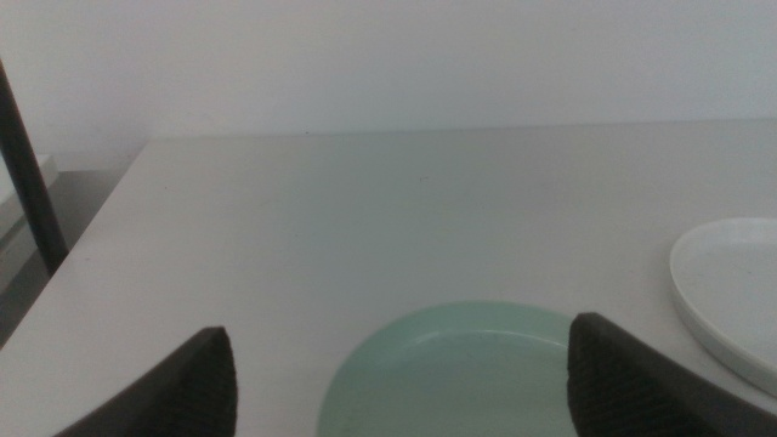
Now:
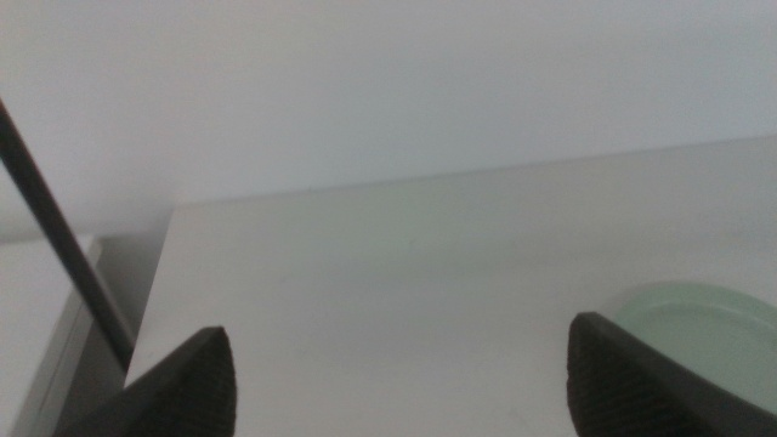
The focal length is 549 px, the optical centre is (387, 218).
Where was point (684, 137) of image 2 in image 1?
[725, 110]
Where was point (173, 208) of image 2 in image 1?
[147, 141]
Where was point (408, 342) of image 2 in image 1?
[408, 265]
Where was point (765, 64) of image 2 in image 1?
out of view
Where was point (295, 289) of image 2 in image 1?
[275, 213]
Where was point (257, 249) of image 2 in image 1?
[237, 179]
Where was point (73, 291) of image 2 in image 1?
[11, 200]
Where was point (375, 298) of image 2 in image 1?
[371, 224]
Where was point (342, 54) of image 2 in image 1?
out of view
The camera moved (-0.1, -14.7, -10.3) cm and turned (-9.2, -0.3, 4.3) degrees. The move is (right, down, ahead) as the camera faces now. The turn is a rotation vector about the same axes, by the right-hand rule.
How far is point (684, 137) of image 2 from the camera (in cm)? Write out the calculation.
In image 1: (725, 110)
Lens distortion: small
With the camera's turn undone = (725, 110) rotated by (9.2, 0.3, -4.3) degrees = (733, -13)
Disparity in y = -13 - 137 = -150 px
Pixels from centre = -13 - 218 = -231 px
Depth = (focal length * move down - pixels from centre * move ahead) / disparity = (549 * (-14.7) - (-231) * (-10.3)) / (-150) = (-8070.3 - 2379.3) / (-150) = -10449.6 / (-150) = 69.7 cm
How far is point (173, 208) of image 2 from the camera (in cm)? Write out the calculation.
In image 1: (147, 141)
Lens distortion: small
With the camera's turn undone = (147, 141) rotated by (9.2, 0.3, -4.3) degrees = (134, 68)
Disparity in y = 68 - 208 = -140 px
Pixels from centre = 68 - 218 = -150 px
Depth = (focal length * move down - pixels from centre * move ahead) / disparity = (549 * (-14.7) - (-150) * (-10.3)) / (-140) = (-8070.3 - 1545) / (-140) = -9615.3 / (-140) = 68.7 cm
